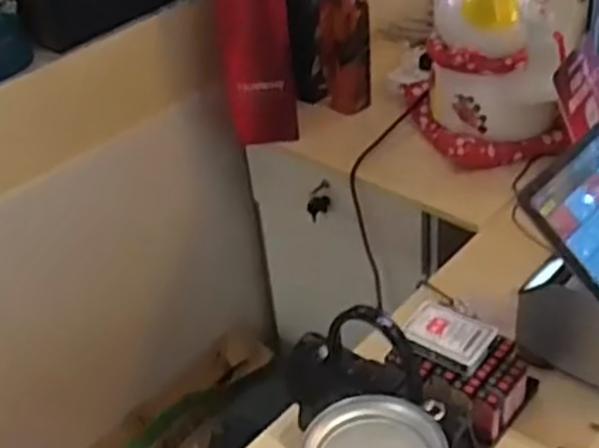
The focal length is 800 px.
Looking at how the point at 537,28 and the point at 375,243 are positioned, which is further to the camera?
the point at 375,243

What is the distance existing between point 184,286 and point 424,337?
0.66 metres

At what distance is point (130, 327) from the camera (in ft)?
4.39

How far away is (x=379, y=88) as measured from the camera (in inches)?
54.75

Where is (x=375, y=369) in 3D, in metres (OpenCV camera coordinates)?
(0.072, 0.139, 0.762)

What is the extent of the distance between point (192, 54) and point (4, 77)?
31.7 centimetres

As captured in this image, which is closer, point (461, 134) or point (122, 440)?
point (461, 134)

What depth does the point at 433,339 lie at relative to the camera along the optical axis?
0.83 metres

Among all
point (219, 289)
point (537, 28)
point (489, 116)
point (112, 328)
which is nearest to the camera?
point (537, 28)

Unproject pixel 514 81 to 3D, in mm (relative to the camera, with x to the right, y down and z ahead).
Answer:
(316, -209, 1167)

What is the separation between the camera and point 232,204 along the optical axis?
143.2 centimetres

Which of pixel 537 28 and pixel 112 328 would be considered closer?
pixel 537 28

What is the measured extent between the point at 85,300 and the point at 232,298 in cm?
29.8

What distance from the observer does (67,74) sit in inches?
45.48

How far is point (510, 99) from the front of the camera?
1.18 metres

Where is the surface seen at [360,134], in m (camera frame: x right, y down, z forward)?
(0.109, -0.158, 1.417)

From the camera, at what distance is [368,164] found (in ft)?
4.00

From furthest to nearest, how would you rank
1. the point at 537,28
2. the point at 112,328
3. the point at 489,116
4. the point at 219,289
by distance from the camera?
the point at 219,289 > the point at 112,328 > the point at 489,116 > the point at 537,28

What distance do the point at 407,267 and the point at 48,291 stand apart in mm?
547

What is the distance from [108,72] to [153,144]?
14.6 centimetres

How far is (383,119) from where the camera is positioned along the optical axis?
1.42 metres

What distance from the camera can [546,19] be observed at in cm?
106.3

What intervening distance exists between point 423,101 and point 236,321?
0.53m
